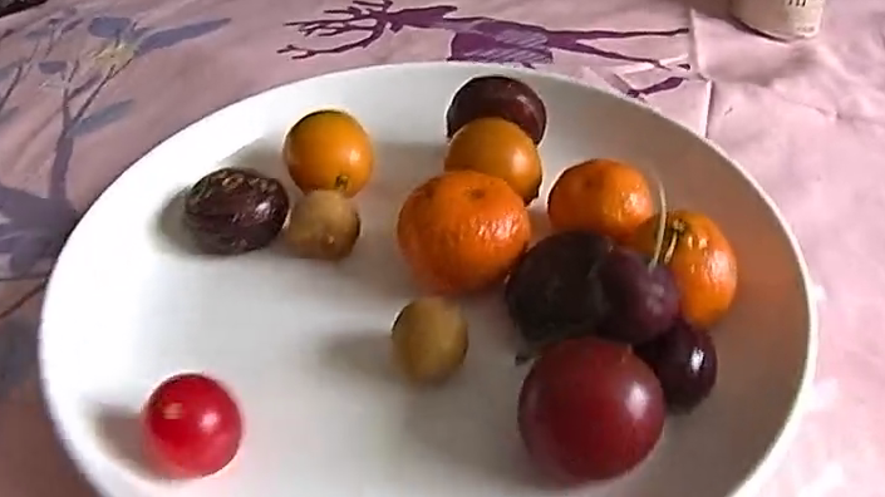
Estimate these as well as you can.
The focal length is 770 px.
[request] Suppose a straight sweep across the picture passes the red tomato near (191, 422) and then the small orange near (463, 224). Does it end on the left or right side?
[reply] right
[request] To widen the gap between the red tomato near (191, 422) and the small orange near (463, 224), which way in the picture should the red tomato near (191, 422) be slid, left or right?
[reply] left
